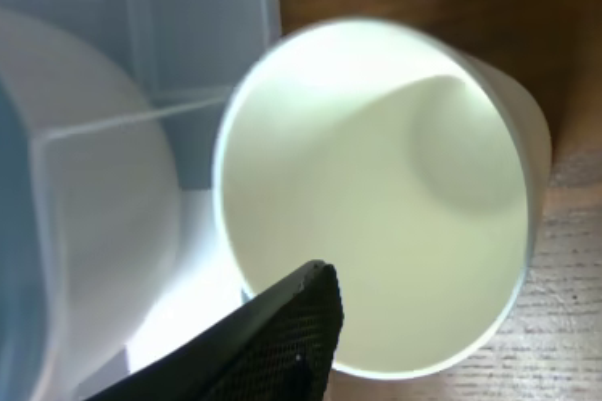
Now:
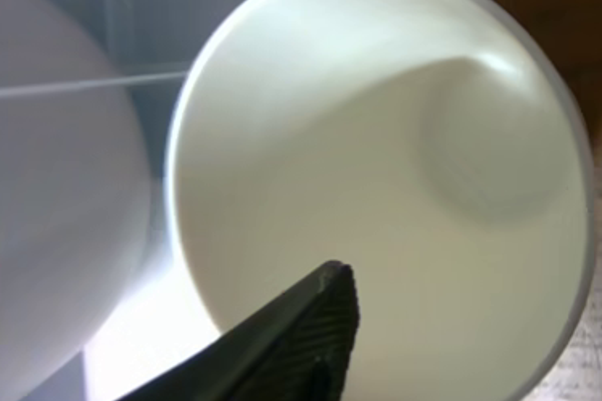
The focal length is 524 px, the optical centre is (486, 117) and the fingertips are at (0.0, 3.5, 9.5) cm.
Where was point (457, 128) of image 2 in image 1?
[442, 135]
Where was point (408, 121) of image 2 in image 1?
[400, 131]
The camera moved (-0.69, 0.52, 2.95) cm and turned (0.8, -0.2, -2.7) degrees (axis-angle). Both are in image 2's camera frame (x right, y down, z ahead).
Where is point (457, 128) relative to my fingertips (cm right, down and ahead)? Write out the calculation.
Same point in image 1: (442, 135)
Lens distortion: small
With the camera's turn undone = (442, 135) rotated by (-0.8, 0.2, 2.7) degrees = (443, 140)
Disparity in x = 443 - 457 = -14 px
Pixels from centre = 443 - 486 = -43 px
Depth = (focal length * move right - pixels from centre * move ahead) / disparity = (524 * (-0.69) - (-43) * 2.95) / (-14) = (-361.56 - (-126.85)) / (-14) = -234.71 / (-14) = 16.8 cm
Right of the camera = (x - centre x) * depth / focal length = (457 - 486) * 16.8 / 524 = -0.9 cm
Down from the camera = (y - centre y) * depth / focal length = (128 - 117) * 16.8 / 524 = 0.4 cm
From the fingertips = (right, down, depth) - fingertips = (-0.9, 0.4, 16.8) - (0.0, 3.5, 9.5) = (-0.9, -3.1, 7.3) cm
Between the fingers? no
